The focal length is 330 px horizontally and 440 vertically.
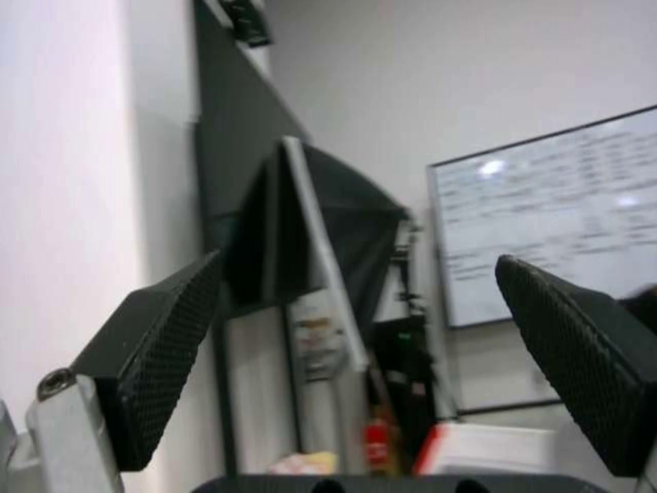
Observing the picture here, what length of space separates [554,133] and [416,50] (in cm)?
108.2

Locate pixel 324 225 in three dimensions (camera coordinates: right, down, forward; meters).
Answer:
(-0.021, -0.059, 1.197)

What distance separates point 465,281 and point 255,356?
5.530 feet

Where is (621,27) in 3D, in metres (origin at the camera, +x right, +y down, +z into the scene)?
(1.983, -1.129, 2.259)

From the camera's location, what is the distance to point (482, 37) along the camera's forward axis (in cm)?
245.9

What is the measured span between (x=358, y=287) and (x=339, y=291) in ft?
0.298

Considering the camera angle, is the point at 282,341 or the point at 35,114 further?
the point at 282,341

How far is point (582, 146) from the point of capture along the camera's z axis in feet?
7.248

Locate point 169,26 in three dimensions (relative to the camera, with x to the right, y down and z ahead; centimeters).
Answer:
(-45.8, -47.2, 93.4)

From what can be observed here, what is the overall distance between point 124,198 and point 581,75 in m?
2.837

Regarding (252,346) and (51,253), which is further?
(252,346)

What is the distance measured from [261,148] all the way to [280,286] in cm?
33.3

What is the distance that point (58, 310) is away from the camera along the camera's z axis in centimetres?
81.3

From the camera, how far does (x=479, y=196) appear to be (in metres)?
2.337

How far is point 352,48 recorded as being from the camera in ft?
8.855

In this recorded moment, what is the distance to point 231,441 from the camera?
87.3 cm

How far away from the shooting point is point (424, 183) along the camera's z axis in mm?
2553

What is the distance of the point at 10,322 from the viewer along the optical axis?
84.2 centimetres

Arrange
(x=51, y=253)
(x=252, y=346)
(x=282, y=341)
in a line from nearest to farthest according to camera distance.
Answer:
(x=51, y=253) → (x=252, y=346) → (x=282, y=341)

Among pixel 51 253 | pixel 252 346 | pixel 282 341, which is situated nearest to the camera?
pixel 51 253

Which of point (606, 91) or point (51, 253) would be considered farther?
point (606, 91)

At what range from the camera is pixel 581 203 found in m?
2.202

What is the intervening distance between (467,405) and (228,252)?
2.311 m
